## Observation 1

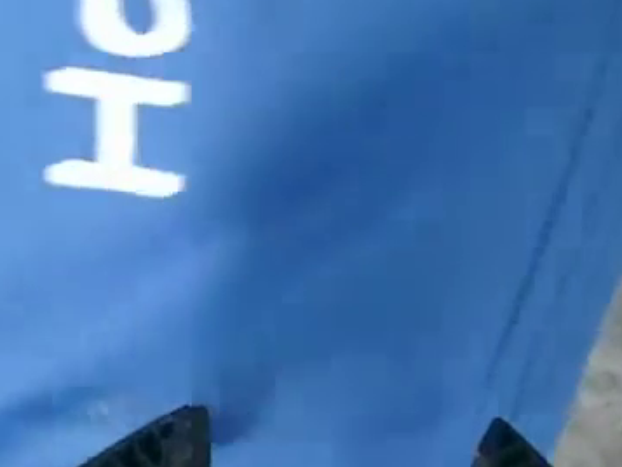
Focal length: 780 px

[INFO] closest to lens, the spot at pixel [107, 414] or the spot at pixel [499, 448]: spot at pixel [499, 448]
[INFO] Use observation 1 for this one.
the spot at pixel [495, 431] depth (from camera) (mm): 123
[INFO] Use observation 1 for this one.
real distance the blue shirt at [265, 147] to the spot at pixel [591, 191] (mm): 52
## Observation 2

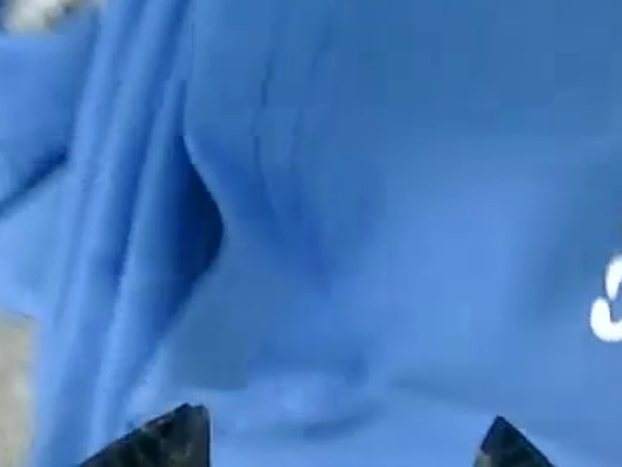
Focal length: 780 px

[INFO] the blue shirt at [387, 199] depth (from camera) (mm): 142
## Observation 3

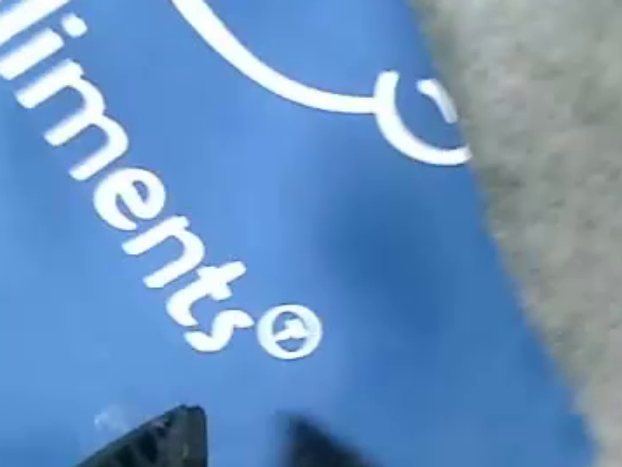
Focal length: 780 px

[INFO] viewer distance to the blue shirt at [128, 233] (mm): 167
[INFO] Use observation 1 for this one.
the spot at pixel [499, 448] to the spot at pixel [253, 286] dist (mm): 47
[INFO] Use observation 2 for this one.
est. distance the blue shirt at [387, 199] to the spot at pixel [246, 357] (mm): 40
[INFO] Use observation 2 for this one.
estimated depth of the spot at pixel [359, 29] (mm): 126
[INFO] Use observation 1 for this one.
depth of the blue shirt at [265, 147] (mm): 123
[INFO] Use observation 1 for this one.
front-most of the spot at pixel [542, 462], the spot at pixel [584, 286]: spot at pixel [542, 462]
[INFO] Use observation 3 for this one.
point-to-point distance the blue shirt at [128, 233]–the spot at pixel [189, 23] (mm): 46
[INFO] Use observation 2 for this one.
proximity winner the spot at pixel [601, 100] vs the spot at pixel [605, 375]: spot at pixel [601, 100]
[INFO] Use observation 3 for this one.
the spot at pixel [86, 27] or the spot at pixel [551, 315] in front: spot at pixel [86, 27]
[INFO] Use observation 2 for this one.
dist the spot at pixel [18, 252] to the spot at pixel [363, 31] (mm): 66
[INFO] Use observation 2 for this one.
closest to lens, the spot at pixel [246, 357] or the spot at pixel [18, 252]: spot at pixel [18, 252]
